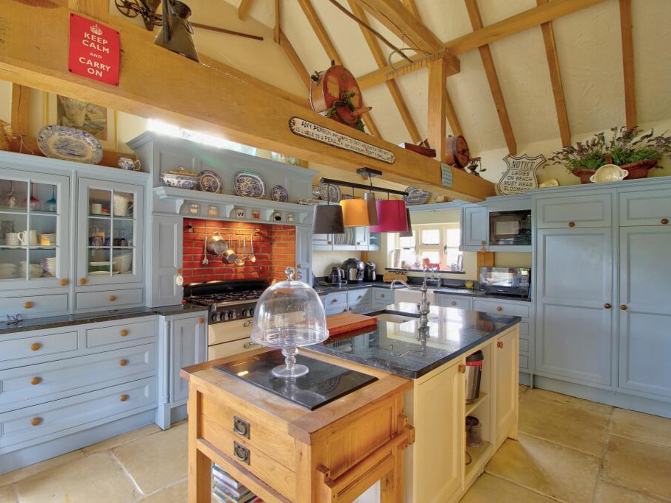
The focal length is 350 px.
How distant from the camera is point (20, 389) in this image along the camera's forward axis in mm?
2300

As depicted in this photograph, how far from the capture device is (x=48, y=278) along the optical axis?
2.59 meters

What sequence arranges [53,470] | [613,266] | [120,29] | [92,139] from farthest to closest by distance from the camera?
1. [613,266]
2. [92,139]
3. [53,470]
4. [120,29]

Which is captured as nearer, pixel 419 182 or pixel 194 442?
pixel 194 442

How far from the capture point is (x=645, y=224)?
3.26 m

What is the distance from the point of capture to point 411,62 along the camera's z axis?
12.3 ft

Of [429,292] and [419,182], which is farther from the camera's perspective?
[429,292]

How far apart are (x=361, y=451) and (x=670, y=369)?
341cm

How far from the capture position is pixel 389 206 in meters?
2.24

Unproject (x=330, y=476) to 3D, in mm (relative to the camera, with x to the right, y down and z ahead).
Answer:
(-18, 774, 1215)

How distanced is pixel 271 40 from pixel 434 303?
13.5 ft

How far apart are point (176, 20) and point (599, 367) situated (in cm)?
435

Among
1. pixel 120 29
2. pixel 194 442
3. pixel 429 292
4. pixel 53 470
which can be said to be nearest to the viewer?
pixel 120 29

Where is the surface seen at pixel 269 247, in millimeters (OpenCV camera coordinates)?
(-803, -46, 4307)

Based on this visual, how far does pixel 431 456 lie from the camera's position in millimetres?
1730

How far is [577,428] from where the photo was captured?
9.83ft

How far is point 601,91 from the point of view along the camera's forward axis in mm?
3752

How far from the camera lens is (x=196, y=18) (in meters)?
3.87

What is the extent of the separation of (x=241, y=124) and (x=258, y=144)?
0.66ft

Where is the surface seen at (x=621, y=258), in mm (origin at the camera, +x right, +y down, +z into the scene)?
(2697, 69, 3370)

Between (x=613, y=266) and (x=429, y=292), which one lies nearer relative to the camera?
(x=613, y=266)

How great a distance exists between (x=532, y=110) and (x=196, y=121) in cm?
413

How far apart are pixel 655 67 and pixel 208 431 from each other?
4815 millimetres
